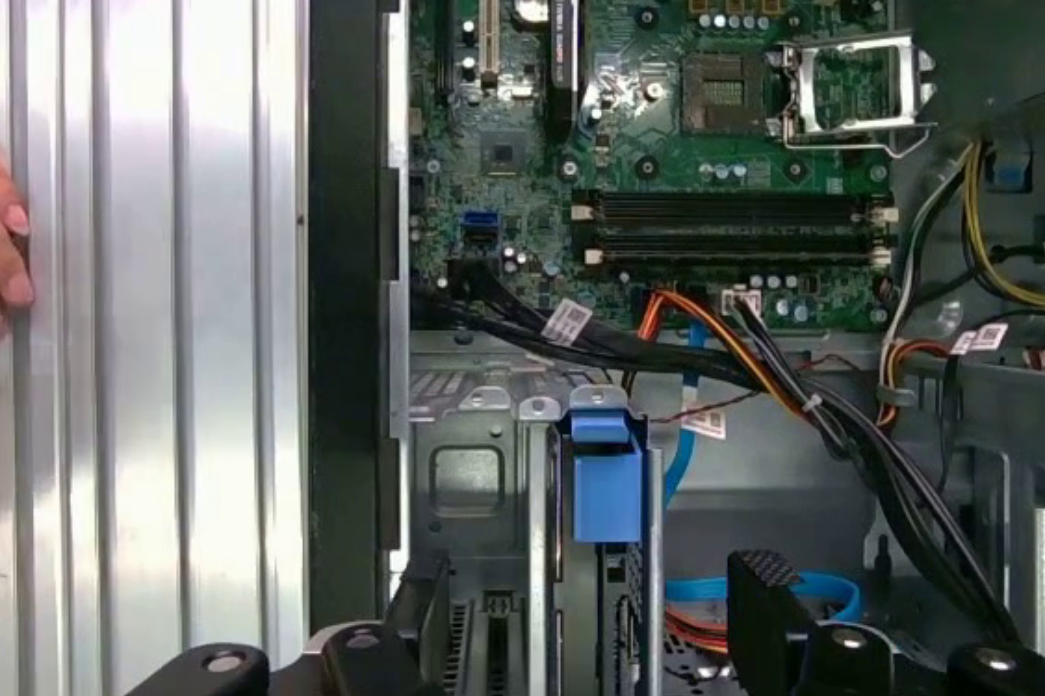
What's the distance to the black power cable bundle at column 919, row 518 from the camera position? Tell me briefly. I'd say 27.3 centimetres.
